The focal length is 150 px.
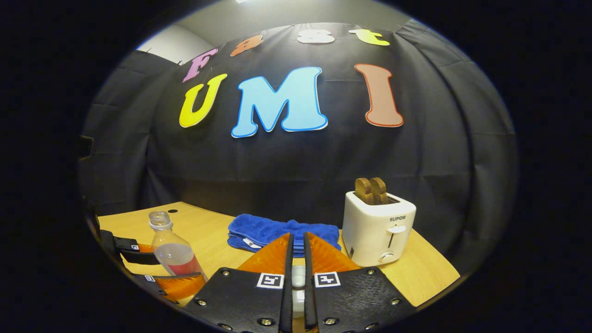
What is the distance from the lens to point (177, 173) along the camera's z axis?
58.6cm

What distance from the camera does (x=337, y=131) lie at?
1.447 ft

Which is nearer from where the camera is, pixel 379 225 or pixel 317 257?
pixel 317 257

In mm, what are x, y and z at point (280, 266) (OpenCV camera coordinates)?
(-10, 68, 73)

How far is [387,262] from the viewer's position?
20.0 cm

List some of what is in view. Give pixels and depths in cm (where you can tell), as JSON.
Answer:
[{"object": "white teapot lid", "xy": [298, 279], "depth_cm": 6.1}, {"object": "bottle", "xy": [173, 256]}]

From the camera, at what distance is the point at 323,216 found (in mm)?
474

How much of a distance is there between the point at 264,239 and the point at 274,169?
0.255 meters

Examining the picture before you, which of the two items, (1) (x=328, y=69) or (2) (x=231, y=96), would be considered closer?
(1) (x=328, y=69)

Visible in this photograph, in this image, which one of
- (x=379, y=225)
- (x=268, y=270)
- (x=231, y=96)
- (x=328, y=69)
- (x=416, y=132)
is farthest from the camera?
(x=231, y=96)

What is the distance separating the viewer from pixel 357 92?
1.375ft

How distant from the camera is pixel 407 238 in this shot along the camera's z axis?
0.205 m

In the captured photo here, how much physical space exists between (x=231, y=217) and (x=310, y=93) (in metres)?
0.623

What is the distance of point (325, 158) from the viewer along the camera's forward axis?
45.6cm

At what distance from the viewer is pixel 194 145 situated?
0.549 m

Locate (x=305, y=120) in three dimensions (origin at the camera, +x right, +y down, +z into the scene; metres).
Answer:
(0.029, -0.181, 0.447)

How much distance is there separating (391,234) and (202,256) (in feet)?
1.412

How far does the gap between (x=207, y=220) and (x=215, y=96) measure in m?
0.608
